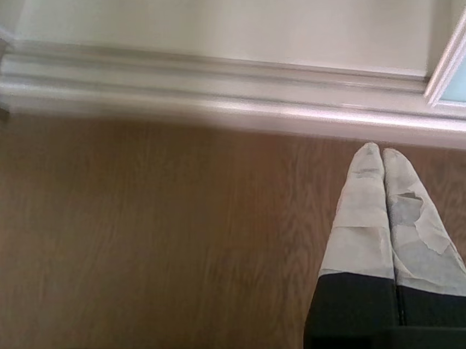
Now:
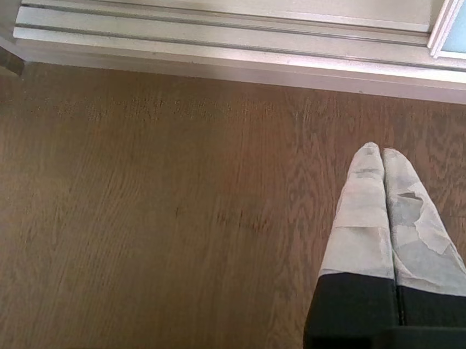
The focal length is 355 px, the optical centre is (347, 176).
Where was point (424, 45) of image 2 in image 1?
[422, 92]
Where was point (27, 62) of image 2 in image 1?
[11, 113]
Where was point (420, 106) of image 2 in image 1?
[419, 153]
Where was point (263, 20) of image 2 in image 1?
[255, 67]
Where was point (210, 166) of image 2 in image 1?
[201, 217]
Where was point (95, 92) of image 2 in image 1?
[82, 140]
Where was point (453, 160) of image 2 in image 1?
[453, 210]
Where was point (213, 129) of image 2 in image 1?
[205, 179]
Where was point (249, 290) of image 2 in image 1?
out of view
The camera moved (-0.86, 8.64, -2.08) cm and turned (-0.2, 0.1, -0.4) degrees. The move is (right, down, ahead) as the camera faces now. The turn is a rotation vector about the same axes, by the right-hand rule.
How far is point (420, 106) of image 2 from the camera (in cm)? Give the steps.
In image 1: (419, 153)
Lens distortion: small
Without the rotation = (419, 153) rotated by (0.2, -0.1, 0.4) degrees = (419, 152)
Disparity in y = 152 − 106 = 46 px
Pixels from centre = 152 − 176 = -24 px
Depth = (focal length × move down − pixels from centre × move ahead) / disparity = (355 × 8.64 − (-24) × (-2.08)) / 46 = (3067.2 − 49.92) / 46 = 3017.28 / 46 = 65.6 cm
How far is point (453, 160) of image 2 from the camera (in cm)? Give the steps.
In image 1: (453, 210)
Lens distortion: small
Without the rotation = (453, 210) rotated by (0.2, -0.1, 0.4) degrees = (452, 209)
Disparity in y = 209 − 160 = 49 px
Pixels from centre = 209 − 176 = 33 px
Depth = (focal length × move down − pixels from centre × move ahead) / disparity = (355 × 8.64 − 33 × (-2.08)) / 49 = (3067.2 − (-68.64)) / 49 = 3135.84 / 49 = 64.0 cm
